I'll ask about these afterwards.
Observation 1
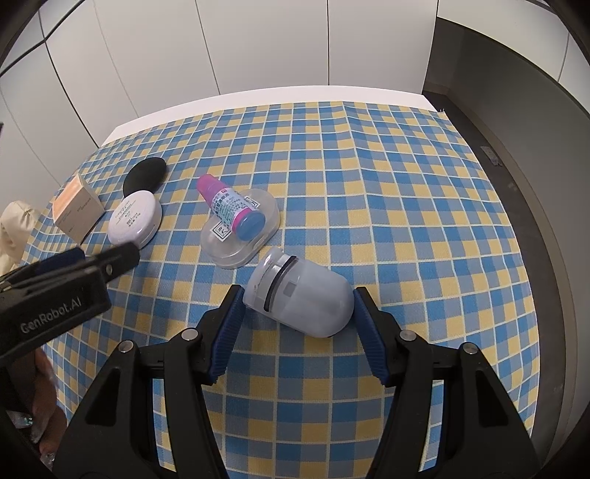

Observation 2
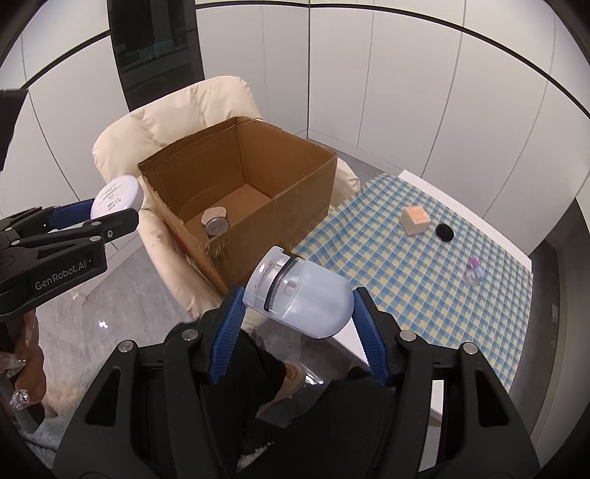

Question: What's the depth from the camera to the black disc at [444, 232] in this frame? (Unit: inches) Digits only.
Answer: 19.6

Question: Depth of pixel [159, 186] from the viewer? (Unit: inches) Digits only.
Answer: 17.6

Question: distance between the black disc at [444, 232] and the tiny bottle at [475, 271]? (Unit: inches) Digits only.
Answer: 5.3

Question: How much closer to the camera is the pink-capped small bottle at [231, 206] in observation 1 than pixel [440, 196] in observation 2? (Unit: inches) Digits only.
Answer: 18.5

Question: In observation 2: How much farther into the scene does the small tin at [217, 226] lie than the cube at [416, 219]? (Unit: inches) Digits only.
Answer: 3.2

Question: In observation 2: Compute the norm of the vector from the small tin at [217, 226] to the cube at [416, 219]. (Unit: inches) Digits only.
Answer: 18.9

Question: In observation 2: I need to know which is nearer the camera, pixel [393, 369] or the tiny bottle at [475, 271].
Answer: pixel [393, 369]

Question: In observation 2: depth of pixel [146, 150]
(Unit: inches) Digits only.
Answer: 19.4

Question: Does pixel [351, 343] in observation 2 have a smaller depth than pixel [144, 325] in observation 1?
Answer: no

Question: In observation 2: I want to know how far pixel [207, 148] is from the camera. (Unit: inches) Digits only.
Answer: 19.7

